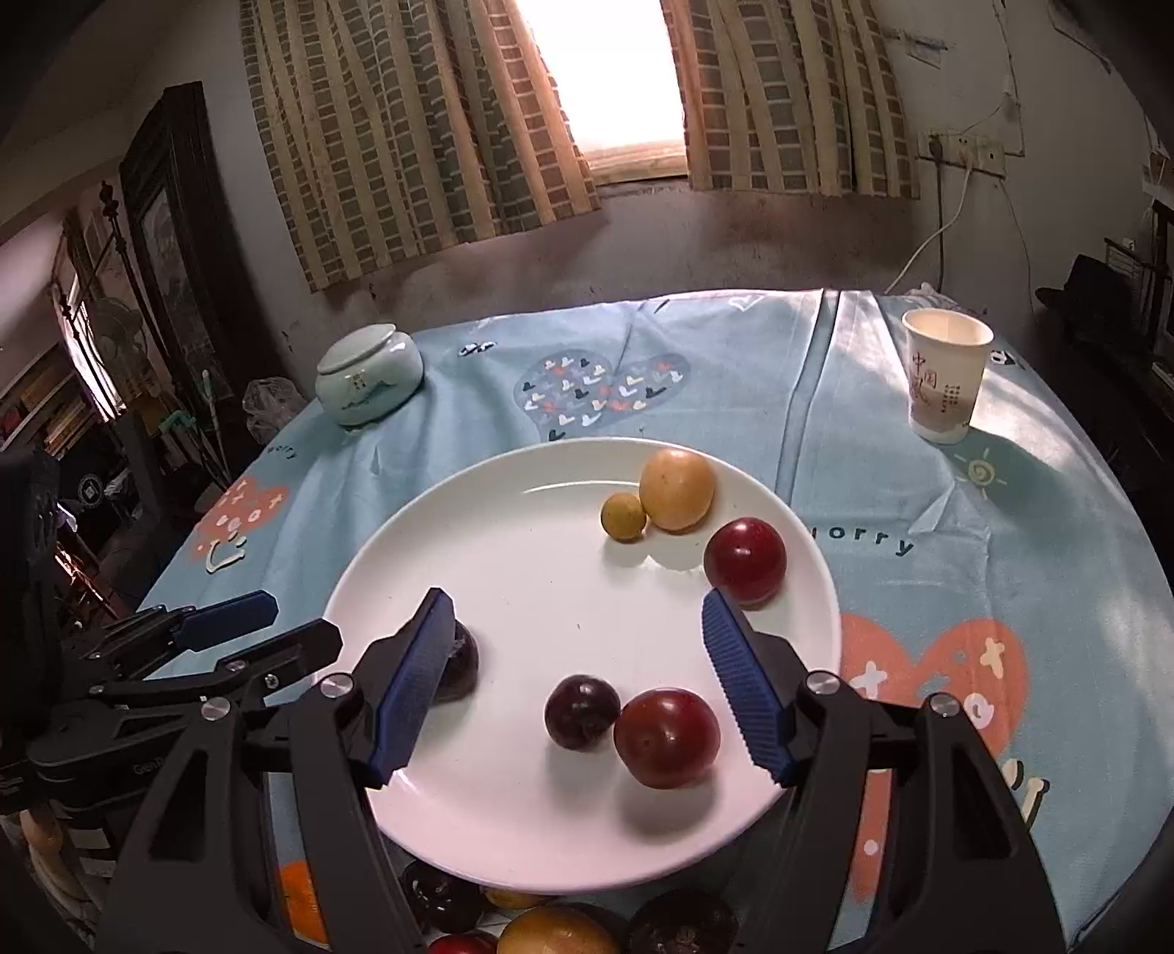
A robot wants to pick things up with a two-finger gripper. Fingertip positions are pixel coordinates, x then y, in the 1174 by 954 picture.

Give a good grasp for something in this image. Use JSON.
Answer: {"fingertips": [[593, 762], [742, 728]]}

